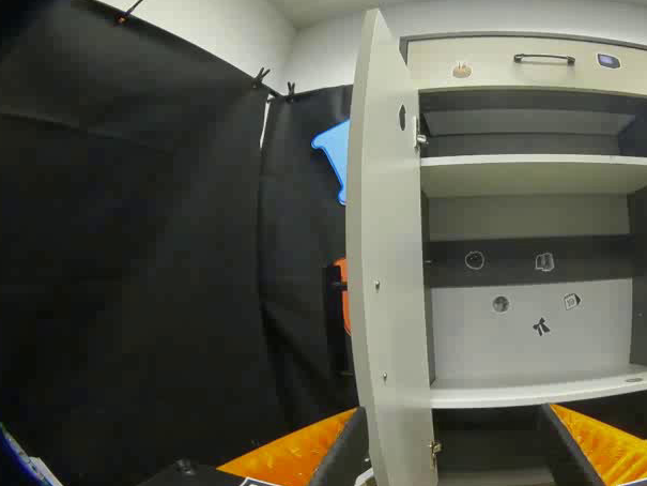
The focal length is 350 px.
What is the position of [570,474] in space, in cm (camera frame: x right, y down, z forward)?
(7.3, 9.2, 6.7)

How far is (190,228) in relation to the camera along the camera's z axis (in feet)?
3.060

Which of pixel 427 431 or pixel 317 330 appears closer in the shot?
pixel 427 431

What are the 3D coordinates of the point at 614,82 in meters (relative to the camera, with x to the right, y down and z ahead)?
(0.451, -0.338, 0.367)

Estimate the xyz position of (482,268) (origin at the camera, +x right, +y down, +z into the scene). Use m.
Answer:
(0.337, 0.061, 0.669)

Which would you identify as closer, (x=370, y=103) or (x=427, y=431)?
(x=370, y=103)

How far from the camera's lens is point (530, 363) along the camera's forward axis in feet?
1.973

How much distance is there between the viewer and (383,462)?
0.249 metres

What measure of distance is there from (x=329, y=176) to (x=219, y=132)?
412mm

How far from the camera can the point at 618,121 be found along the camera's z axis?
1.486 ft

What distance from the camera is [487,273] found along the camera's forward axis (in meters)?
0.664

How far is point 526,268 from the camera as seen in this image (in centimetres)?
63.0

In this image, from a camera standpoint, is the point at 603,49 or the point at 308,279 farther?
the point at 308,279

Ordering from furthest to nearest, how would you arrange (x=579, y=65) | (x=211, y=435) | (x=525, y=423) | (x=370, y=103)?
1. (x=211, y=435)
2. (x=525, y=423)
3. (x=579, y=65)
4. (x=370, y=103)

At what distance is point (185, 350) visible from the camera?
2.804 feet

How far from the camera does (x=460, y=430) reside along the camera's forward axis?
1.997 ft

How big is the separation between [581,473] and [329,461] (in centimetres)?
8.5

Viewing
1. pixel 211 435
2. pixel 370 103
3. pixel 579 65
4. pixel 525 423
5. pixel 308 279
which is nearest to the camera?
pixel 370 103

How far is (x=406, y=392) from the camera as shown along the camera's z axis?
349 mm

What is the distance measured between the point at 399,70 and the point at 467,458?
75.2cm

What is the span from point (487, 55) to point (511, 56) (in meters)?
0.044

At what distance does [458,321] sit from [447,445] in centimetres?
31.4

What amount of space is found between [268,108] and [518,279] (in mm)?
1107
